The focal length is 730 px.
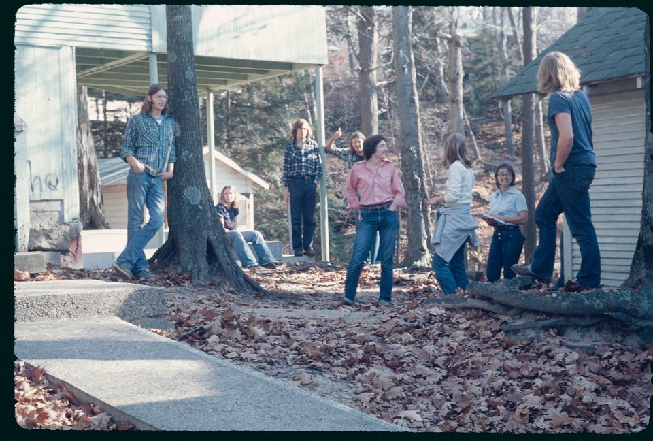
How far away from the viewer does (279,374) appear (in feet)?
18.2

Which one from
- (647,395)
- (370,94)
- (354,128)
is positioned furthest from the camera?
(354,128)

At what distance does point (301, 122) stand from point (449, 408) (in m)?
8.46

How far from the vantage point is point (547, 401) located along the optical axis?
5.29 meters

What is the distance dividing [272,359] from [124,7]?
8.62m

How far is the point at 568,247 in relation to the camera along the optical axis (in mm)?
12430

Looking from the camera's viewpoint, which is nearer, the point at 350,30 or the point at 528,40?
the point at 528,40

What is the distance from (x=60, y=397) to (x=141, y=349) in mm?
844

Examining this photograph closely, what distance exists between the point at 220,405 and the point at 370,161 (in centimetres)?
505

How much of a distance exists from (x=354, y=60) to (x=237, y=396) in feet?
145

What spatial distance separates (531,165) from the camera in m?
22.8

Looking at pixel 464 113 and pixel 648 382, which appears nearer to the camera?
pixel 648 382

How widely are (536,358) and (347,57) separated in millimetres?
40760

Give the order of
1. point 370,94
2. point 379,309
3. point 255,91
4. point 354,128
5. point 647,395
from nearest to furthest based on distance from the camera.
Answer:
point 647,395 < point 379,309 < point 370,94 < point 255,91 < point 354,128

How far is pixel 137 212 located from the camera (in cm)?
885

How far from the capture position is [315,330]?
716cm

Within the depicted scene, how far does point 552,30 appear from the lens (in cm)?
5316

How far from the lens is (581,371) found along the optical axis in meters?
5.66

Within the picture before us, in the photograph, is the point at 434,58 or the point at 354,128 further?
the point at 354,128

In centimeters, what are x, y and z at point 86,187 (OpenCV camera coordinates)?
(-676, -93, 2044)

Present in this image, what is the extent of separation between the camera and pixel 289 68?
1582 centimetres

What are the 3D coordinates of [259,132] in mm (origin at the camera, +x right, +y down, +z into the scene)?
(-2651, -3485, 28781)

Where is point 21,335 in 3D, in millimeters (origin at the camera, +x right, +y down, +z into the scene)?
(-2354, 884, 5613)
